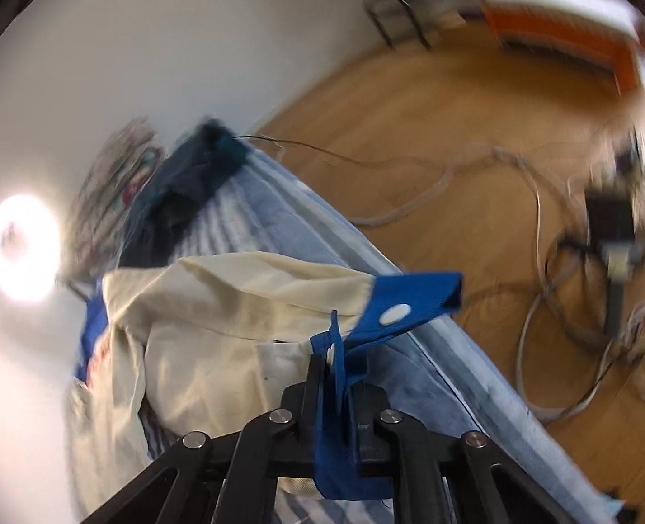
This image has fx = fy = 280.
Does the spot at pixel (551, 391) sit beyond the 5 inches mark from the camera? yes
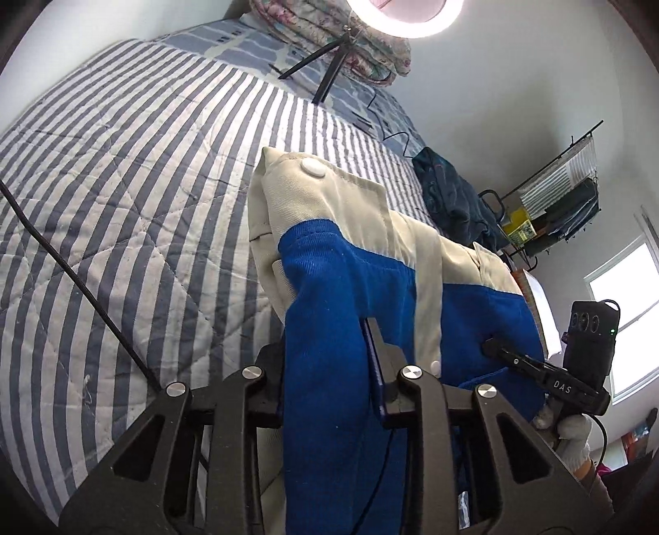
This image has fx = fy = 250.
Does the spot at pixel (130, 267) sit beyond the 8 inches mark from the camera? no
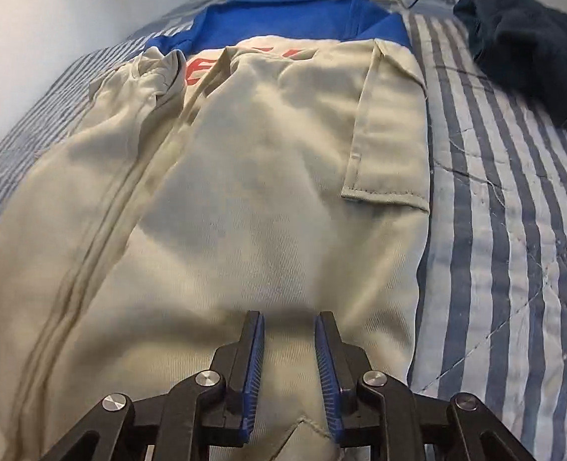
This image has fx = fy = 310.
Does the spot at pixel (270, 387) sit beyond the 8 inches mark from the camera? no
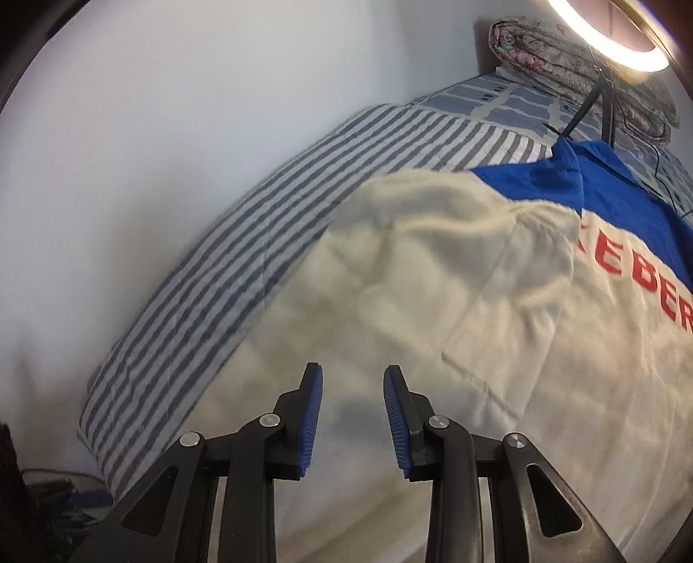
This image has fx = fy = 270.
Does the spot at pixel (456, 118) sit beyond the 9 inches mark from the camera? yes
